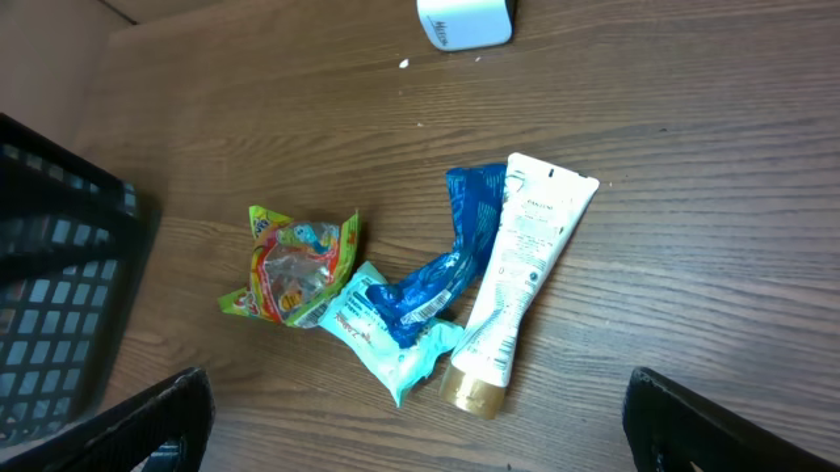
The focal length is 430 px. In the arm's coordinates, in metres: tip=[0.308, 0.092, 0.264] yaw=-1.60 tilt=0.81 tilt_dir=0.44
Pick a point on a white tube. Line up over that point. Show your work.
White tube: at (549, 192)
Going straight down, the gripper lands at: (566, 364)
Error right in the picture ~ -0.001 m
Error up in the picture ~ 0.137 m
Picture right, in the arm's axes = (cos(yaw), sin(yaw)) = (cos(-1.60), sin(-1.60)) = (-0.029, -1.000)
Picture up, in the arm's axes = (-sin(yaw), cos(yaw)) = (1.000, -0.029)
Move = error right * picture right + error up * picture up = -0.001 * (-0.029, -1.000) + 0.137 * (1.000, -0.029) = (0.137, -0.003) m
Goal = tip + move = (0.308, 0.092) + (0.137, -0.003) = (0.445, 0.089) m
Distance to move = sqrt(0.137**2 + (-0.003)**2) = 0.137 m
Lined up before moving (within 0.02 m)? 0.137 >= 0.02, so no
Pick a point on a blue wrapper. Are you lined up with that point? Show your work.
Blue wrapper: at (410, 302)
Going straight down, the gripper lands at: (566, 364)
Error right in the picture ~ -0.114 m
Error up in the picture ~ 0.049 m
Picture right, in the arm's axes = (cos(yaw), sin(yaw)) = (cos(-1.60), sin(-1.60)) = (-0.029, -1.000)
Picture up, in the arm's axes = (-sin(yaw), cos(yaw)) = (1.000, -0.029)
Move = error right * picture right + error up * picture up = -0.114 * (-0.029, -1.000) + 0.049 * (1.000, -0.029) = (0.052, 0.113) m
Goal = tip + move = (0.308, 0.092) + (0.052, 0.113) = (0.360, 0.205) m
Distance to move = sqrt(0.052**2 + 0.113**2) = 0.124 m
Lined up (within 0.02 m)? 0.124 >= 0.02, so no
